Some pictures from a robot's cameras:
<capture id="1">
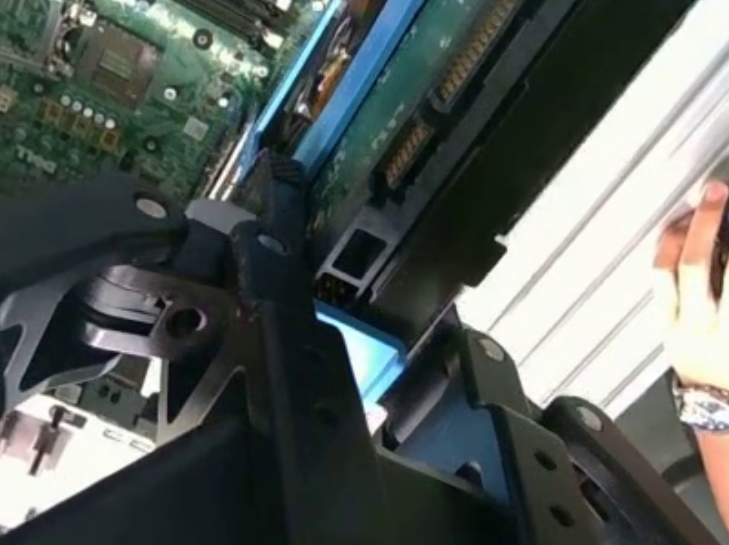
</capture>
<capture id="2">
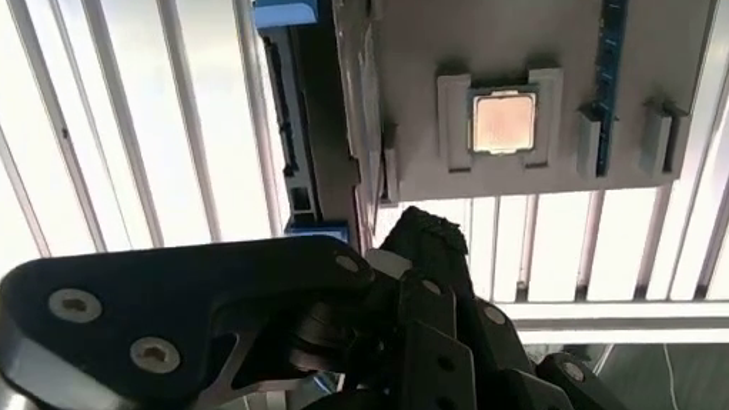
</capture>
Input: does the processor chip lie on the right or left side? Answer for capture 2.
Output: right
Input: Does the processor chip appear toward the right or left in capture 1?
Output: left
